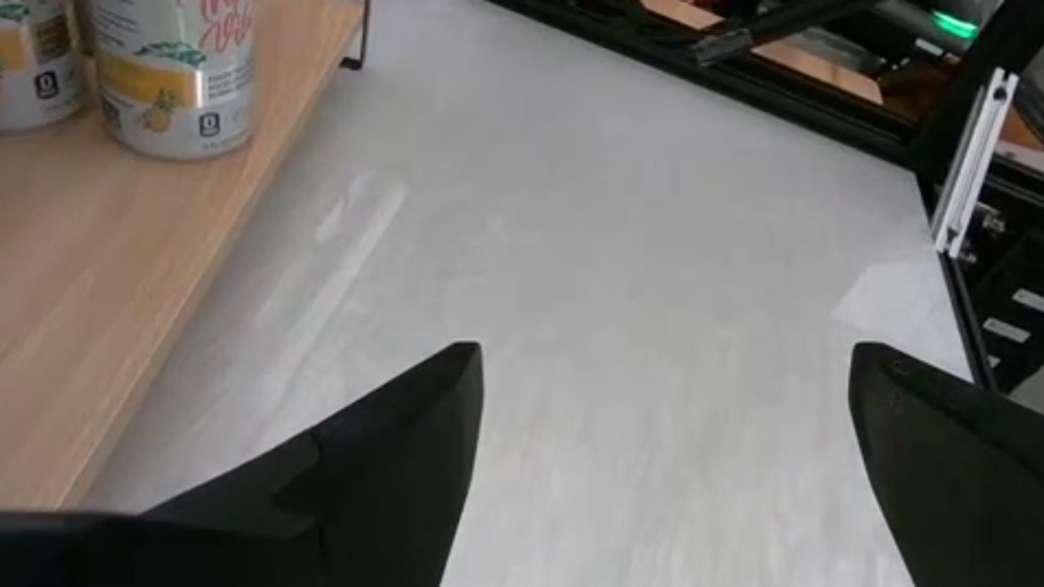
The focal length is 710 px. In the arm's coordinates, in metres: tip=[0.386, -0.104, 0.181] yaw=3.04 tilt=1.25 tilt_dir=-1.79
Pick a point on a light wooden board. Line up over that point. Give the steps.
Light wooden board: at (47, 293)
Going straight down, the gripper lands: below the image
Gap right in the image ~ -0.156 m
Gap up in the image ~ 0.097 m
Image right, in the arm's axes = (cos(yaw), sin(yaw)) = (cos(3.04), sin(3.04)) = (-0.995, 0.101)
Image up, in the arm's axes = (-sin(yaw), cos(yaw)) = (-0.101, -0.995)
Move = gap right * image right + gap up * image up = -0.156 * (-0.995, 0.101) + 0.097 * (-0.101, -0.995) = (0.145, -0.112) m
Target = tip + move = (0.386, -0.104) + (0.145, -0.112) = (0.531, -0.216) m
Distance to move = sqrt(0.145**2 + (-0.112)**2) = 0.183 m
Already lined up (within 0.02 m)? 0.183 >= 0.02, so no
